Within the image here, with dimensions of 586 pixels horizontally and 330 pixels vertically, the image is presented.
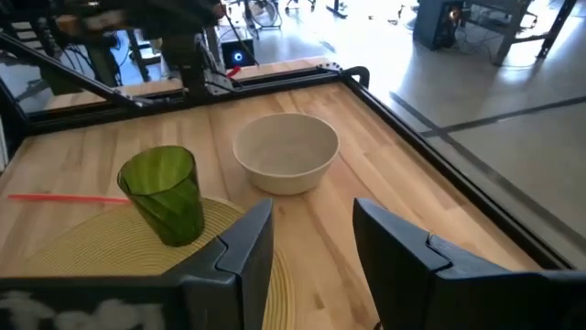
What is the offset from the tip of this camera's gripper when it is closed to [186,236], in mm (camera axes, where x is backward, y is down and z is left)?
(-280, 78, 148)

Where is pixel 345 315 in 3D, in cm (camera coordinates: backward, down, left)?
(-32.9, 16.9, -6.0)

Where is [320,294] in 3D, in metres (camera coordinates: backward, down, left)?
(-0.347, 0.154, -0.033)

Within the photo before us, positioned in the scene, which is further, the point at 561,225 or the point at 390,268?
the point at 561,225

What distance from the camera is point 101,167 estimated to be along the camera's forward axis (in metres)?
0.529

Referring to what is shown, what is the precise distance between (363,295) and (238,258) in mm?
326

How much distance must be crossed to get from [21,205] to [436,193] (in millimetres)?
650

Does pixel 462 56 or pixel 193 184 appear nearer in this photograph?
pixel 193 184

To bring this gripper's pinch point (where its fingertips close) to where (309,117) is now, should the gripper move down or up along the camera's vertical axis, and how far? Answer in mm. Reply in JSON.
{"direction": "up", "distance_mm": 97}

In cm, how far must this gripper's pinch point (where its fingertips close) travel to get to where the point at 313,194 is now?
36.3

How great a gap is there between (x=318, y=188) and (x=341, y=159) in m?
0.083

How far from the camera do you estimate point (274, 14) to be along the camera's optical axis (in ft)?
12.085

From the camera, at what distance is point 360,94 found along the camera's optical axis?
0.700 metres

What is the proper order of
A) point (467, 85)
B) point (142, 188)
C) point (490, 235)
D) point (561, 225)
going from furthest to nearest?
point (467, 85) > point (561, 225) > point (490, 235) > point (142, 188)

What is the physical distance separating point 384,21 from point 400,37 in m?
0.559

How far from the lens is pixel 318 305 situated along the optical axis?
0.338 meters

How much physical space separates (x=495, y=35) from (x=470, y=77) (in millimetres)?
988

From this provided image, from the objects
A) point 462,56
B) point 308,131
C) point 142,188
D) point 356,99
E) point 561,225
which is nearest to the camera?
point 142,188

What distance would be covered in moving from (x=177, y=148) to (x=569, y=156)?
2.397m

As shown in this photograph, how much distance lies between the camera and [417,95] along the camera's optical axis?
2.460m

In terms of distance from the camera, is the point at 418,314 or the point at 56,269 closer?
the point at 418,314

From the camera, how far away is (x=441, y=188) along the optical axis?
0.474 meters

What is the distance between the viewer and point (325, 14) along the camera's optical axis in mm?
4168

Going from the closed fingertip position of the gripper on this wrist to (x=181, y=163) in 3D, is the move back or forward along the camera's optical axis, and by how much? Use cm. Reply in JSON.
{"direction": "forward", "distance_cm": 27.6}

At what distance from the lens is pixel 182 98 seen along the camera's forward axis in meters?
0.675

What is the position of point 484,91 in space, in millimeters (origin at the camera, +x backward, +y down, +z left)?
(-2500, -607, -1634)

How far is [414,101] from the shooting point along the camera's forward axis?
2400mm
